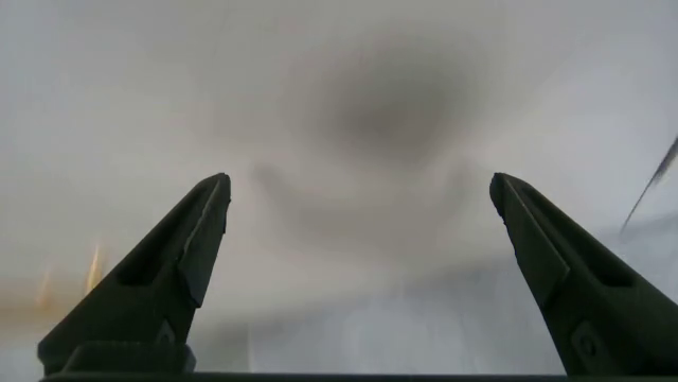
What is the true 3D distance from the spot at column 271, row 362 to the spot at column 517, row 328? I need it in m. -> 0.619
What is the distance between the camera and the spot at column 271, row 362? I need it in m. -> 0.916
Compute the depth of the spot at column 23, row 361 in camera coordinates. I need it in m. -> 0.565
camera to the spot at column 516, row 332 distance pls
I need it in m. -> 0.618
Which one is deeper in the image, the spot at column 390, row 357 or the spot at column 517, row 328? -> spot at column 390, row 357
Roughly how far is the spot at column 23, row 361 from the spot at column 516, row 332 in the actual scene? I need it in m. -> 0.844
